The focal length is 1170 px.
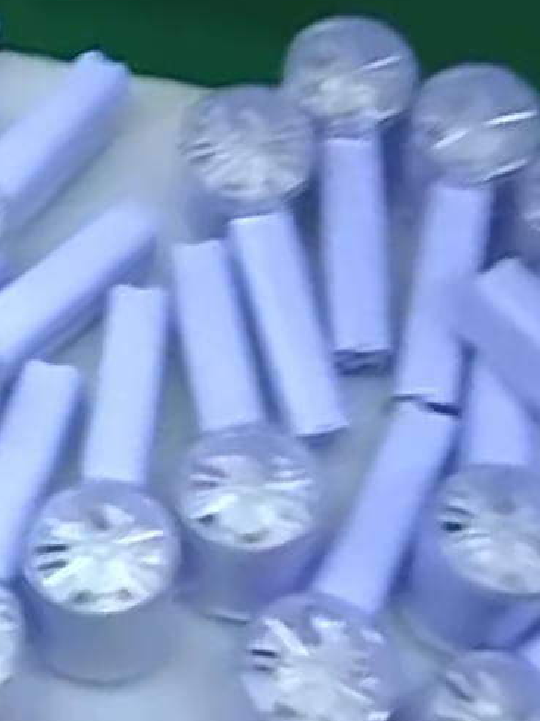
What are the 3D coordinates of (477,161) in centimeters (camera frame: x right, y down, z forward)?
(8.8, -8.4, 50.4)

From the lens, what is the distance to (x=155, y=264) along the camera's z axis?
1.621ft

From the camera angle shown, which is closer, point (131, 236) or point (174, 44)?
point (131, 236)

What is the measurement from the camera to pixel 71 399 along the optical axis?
0.456 meters

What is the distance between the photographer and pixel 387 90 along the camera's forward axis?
0.508 metres

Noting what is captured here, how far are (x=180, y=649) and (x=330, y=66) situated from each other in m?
0.252

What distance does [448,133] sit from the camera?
50.9 centimetres

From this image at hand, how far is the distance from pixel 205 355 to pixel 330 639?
0.124 metres

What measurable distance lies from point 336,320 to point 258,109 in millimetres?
95

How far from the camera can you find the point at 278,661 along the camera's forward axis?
39.8 centimetres

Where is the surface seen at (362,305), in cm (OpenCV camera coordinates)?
(3.8, -2.3, 48.5)

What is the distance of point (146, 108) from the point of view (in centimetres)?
54.5

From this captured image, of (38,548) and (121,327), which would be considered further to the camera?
(121,327)

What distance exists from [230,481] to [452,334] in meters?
0.115

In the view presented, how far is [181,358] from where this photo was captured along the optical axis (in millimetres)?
471

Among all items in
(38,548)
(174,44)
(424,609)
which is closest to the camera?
(38,548)

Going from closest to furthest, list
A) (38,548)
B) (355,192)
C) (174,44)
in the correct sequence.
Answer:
(38,548)
(355,192)
(174,44)

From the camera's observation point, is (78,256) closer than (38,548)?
No

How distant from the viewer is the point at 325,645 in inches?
16.43

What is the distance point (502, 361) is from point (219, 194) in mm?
133

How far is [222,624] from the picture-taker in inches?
17.32

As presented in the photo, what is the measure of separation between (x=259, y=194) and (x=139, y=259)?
57 millimetres

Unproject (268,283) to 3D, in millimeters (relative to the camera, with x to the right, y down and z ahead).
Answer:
(-1, -32, 484)
